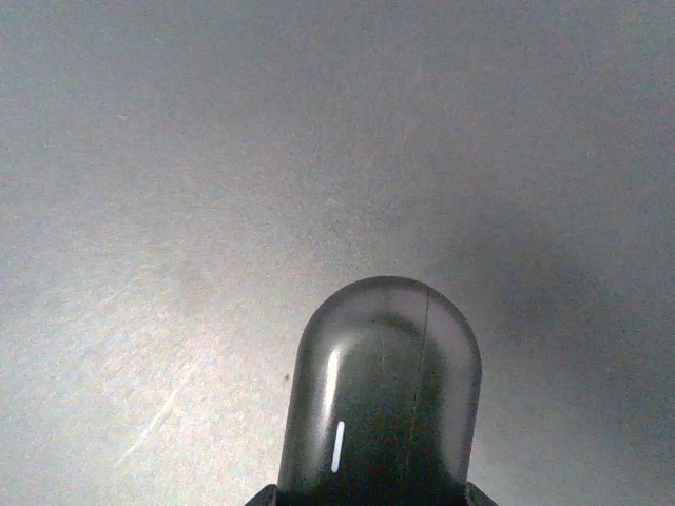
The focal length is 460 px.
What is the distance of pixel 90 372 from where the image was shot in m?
0.194

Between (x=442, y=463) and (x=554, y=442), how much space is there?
11.5cm

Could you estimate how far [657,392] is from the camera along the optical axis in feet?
0.573

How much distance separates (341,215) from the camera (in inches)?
7.49

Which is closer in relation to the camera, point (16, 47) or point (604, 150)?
point (604, 150)

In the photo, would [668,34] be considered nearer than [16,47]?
Yes

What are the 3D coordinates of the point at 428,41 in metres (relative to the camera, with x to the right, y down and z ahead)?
(0.039, -0.090, 0.193)

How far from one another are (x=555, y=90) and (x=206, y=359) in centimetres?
18.4

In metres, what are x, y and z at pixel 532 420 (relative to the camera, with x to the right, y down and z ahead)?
(0.078, 0.067, 0.178)

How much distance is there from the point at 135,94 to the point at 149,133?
1.9 centimetres

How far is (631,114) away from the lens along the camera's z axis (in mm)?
184

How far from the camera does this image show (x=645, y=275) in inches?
7.02

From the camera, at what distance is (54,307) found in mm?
198

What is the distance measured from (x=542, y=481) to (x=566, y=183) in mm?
120

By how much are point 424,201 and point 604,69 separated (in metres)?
0.095

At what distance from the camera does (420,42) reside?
193 millimetres

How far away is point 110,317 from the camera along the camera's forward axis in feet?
0.641

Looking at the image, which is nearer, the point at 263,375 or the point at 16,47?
the point at 263,375

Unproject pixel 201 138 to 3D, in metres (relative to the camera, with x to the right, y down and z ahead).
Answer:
(-0.058, -0.049, 0.198)

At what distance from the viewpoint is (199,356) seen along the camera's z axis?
0.191m
